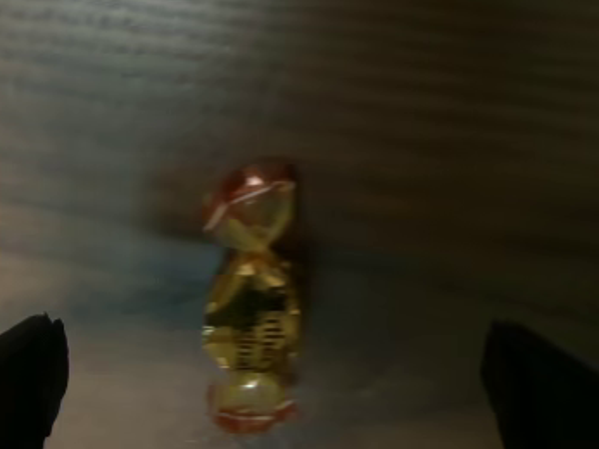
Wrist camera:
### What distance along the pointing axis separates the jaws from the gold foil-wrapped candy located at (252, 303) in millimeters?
Along the gripper's pointing direction, the gold foil-wrapped candy located at (252, 303) lies ahead of the fingertips by 12 millimetres.

